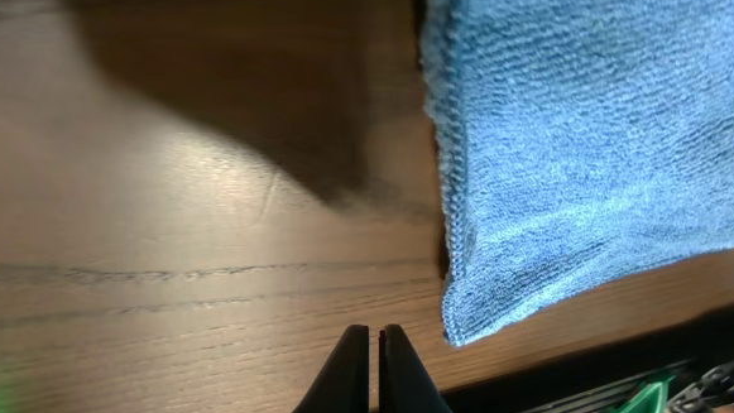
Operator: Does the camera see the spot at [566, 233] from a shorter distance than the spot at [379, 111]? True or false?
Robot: False.
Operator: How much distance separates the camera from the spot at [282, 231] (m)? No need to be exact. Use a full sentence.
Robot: The range from the camera to the spot at [282, 231] is 0.11 m.
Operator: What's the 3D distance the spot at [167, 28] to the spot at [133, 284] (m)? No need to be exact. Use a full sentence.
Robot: The Euclidean distance from the spot at [167, 28] to the spot at [133, 284] measures 0.07 m.
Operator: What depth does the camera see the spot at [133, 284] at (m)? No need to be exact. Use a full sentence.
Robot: The z-distance from the camera to the spot at [133, 284] is 0.10 m.
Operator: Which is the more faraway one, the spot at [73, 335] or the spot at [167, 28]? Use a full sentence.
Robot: Of the two, the spot at [73, 335] and the spot at [167, 28], the farther is the spot at [73, 335].
